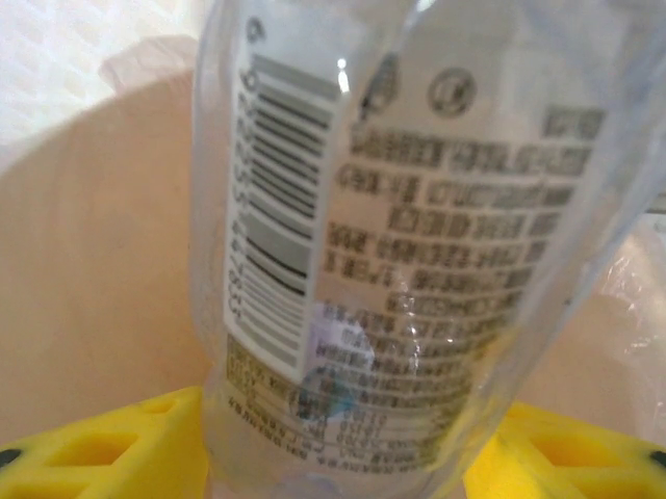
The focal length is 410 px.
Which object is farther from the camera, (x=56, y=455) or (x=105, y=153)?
(x=105, y=153)

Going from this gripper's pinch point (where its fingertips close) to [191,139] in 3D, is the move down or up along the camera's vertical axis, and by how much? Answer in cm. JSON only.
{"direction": "up", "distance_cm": 9.5}

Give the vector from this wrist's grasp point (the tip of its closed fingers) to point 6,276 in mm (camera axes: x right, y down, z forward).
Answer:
(-138, -26, 78)

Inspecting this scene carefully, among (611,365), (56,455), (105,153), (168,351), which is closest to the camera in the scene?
(56,455)

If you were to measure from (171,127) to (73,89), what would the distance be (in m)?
0.371

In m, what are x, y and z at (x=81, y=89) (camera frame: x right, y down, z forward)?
(-0.288, -0.187, 0.465)

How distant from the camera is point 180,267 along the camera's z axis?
263 millimetres

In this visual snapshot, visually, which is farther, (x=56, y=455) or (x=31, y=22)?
(x=31, y=22)

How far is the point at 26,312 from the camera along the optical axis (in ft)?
0.596

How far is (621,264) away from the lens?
13.3cm

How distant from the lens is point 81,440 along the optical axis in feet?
0.227

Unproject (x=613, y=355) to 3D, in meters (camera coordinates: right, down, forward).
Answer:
(0.093, 0.034, 0.134)

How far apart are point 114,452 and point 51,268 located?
152 mm

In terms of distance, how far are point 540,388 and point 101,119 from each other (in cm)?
22.8

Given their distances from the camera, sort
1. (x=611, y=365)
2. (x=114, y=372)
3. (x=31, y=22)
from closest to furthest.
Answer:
(x=611, y=365) → (x=114, y=372) → (x=31, y=22)

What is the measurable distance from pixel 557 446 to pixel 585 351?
0.097 meters

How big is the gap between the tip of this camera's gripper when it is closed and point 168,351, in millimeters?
233

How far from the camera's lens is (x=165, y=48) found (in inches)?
7.58

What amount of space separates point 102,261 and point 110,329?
44mm

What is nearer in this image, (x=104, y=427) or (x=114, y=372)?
(x=104, y=427)

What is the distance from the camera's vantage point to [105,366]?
0.234 metres

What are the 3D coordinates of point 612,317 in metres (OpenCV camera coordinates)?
(0.094, 0.022, 0.136)

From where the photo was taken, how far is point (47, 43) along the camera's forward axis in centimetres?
41.4

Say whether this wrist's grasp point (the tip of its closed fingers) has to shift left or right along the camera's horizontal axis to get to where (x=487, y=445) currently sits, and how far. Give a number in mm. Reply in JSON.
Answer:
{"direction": "right", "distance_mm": 28}

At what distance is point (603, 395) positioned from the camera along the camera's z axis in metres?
0.139

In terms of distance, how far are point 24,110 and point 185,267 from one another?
1.403 feet

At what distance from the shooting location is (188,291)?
0.282 m
